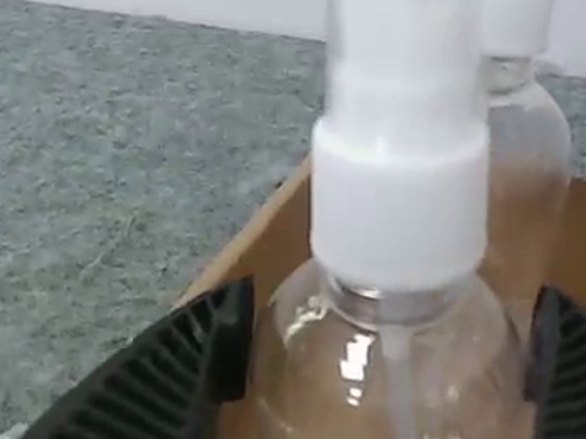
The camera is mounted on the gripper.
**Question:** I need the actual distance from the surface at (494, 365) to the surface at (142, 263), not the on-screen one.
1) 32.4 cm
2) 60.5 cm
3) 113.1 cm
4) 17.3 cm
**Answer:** 4

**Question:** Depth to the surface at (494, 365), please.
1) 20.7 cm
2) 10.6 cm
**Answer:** 2

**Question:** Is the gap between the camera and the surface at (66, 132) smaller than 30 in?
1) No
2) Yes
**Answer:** 2

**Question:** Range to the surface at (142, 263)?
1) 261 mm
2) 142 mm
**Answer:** 1

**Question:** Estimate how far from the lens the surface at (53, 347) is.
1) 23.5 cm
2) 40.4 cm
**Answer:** 1

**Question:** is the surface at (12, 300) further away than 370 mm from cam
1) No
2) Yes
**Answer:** 1

